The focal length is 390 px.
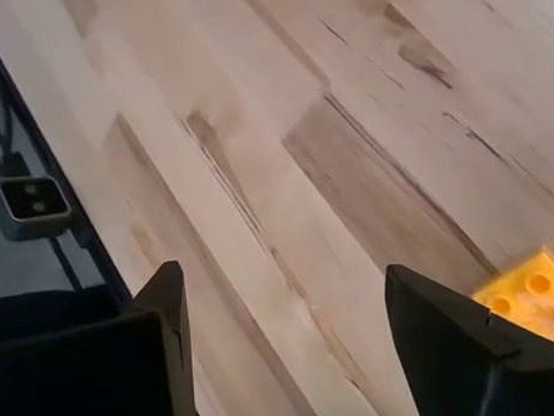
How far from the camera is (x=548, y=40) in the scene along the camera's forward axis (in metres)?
0.148

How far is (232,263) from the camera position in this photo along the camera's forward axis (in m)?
0.252

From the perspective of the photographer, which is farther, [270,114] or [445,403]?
[270,114]

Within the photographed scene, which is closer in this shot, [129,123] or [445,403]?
[445,403]

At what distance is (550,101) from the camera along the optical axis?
0.489 ft

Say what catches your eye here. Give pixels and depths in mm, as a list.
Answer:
- yellow block [540, 296]: 140 mm

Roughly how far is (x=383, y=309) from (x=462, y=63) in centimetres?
12.0

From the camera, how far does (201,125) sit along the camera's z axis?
0.840ft

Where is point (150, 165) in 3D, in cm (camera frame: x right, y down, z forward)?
(-9.0, -3.0, 28.8)

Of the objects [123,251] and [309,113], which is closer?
[309,113]

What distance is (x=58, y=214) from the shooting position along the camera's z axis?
32.5 cm

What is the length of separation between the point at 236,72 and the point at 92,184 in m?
0.172

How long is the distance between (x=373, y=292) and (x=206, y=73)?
16.6cm

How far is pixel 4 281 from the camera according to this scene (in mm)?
2484

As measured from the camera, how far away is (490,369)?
0.058m

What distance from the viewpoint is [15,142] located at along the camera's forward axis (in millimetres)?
361

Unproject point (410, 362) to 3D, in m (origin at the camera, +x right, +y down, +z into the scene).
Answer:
(0.030, 0.035, 0.088)

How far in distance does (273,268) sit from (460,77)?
0.460ft
